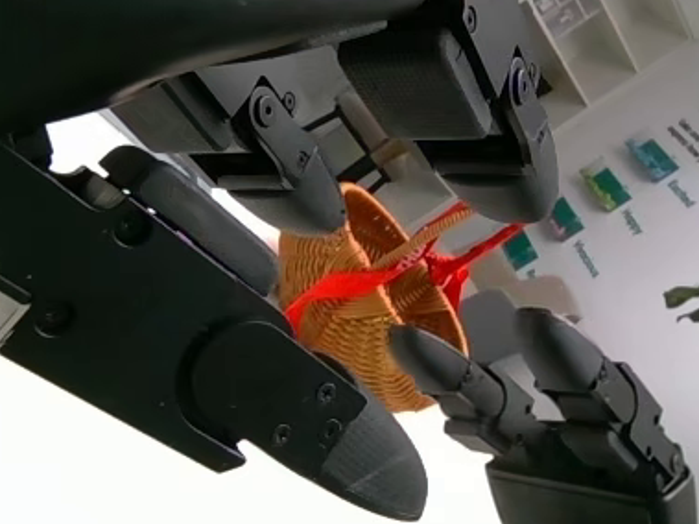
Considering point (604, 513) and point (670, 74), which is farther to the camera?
point (670, 74)

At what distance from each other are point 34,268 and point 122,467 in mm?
299

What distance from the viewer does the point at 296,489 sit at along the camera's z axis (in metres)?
0.475

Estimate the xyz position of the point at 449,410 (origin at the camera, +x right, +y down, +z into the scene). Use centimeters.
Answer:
(4.2, 6.2, 31.2)

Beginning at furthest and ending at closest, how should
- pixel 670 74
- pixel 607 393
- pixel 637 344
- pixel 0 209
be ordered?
pixel 670 74 > pixel 637 344 > pixel 607 393 > pixel 0 209

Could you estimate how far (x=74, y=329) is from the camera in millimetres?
101

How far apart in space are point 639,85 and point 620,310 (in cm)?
144.9

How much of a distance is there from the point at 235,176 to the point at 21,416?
0.211 metres

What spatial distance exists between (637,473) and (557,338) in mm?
64

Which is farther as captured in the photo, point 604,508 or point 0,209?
point 604,508

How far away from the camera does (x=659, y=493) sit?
0.875ft

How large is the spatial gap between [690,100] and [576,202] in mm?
801

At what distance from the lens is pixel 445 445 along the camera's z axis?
72.5cm

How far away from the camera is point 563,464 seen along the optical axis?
29.4cm

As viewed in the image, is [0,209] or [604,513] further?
[604,513]

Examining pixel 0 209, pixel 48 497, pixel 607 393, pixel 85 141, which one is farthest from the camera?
pixel 85 141

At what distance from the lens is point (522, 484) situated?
305 mm

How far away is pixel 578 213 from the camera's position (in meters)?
3.674

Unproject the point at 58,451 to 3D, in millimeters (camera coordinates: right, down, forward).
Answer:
(-125, 81, 338)

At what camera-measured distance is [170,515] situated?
37.1cm

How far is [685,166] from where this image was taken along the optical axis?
3.398m

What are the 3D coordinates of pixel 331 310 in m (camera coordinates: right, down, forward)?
(-0.010, 0.029, 0.453)

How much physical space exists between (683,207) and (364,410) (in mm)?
3524
